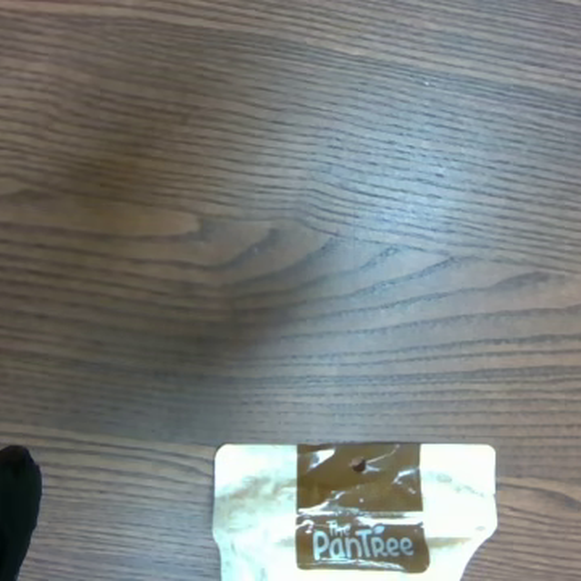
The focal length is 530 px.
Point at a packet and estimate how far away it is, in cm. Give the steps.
Location: (333, 510)
Opposite edges: (213, 512), (494, 512)
Span in pixels = 494 - 213 = 281 px
True span ≈ 15.8 cm
Distance = focal length * true span / span in pixels = 530 * 15.8 / 281 = 29.8 cm
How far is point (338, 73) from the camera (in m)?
0.256
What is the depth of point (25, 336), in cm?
26.5
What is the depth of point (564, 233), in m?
0.278
